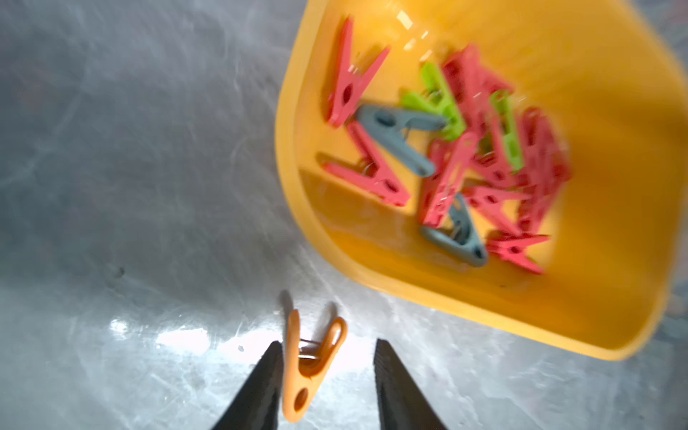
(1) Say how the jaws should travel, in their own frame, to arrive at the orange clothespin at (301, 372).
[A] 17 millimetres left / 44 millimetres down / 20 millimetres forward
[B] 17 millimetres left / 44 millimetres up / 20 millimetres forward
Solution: [A]
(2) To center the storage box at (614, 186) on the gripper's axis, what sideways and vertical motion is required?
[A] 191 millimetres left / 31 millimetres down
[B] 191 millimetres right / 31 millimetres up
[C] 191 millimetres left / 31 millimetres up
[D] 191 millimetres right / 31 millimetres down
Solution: [B]
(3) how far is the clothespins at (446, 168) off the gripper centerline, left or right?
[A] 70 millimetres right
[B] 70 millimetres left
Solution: [A]
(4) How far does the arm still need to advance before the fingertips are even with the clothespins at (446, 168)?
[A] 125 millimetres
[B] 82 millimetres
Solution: [B]
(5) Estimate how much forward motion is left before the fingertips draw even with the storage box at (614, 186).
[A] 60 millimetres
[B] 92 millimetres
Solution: [B]
